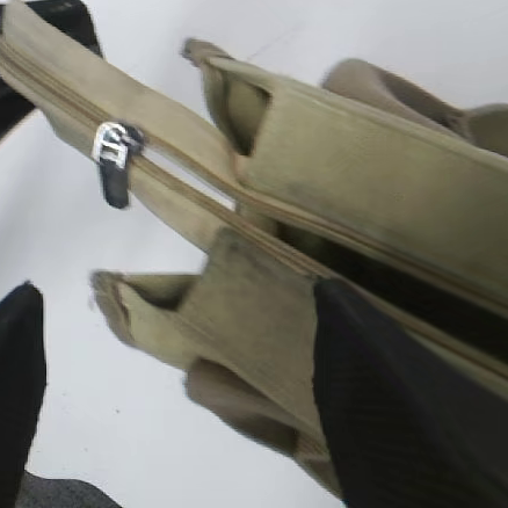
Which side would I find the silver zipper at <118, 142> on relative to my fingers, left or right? left
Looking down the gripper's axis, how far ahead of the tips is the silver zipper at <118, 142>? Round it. 6 cm
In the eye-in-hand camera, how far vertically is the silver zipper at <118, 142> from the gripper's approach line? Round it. up: 2 cm
